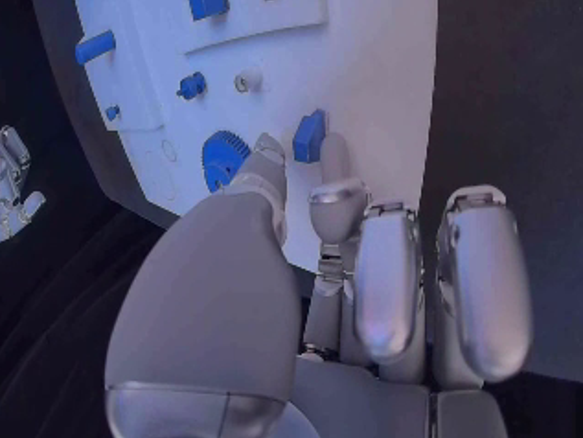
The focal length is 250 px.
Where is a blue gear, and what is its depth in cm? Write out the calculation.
Position in the image: (227, 157)
Edges: (205, 181), (236, 135)
Size in the image = √((236 − 205)² + (181 − 135)²) = 55 px
Actual size ≈ 4.4 cm
Distance = focal length × actual size ÷ size in the image = 250 × 4.4 ÷ 55 = 20.0 cm
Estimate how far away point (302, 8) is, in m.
0.110
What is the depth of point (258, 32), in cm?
12.6
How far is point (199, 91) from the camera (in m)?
0.175
